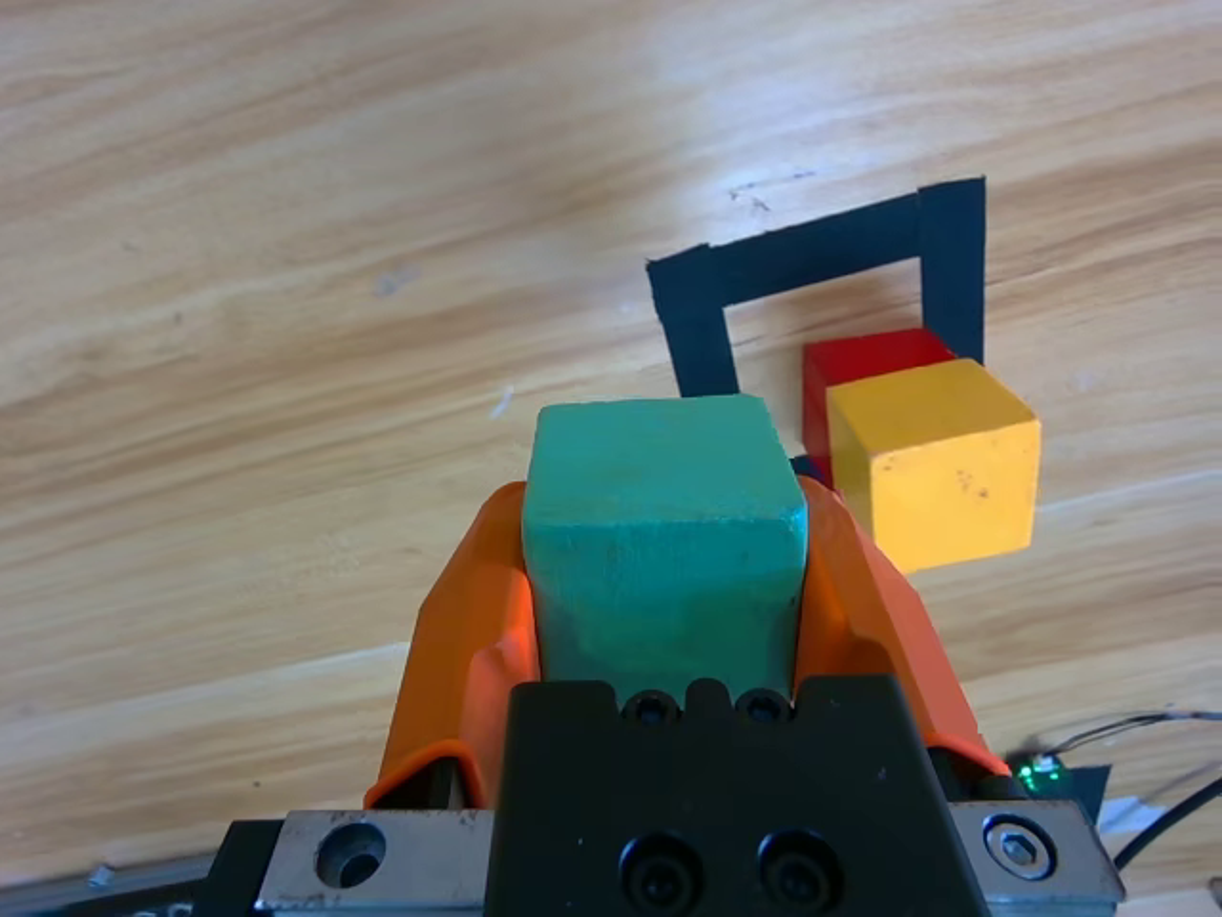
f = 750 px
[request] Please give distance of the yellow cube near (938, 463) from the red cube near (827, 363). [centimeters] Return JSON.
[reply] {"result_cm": 6.3}
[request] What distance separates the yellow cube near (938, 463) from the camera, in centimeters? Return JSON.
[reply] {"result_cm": 17.9}
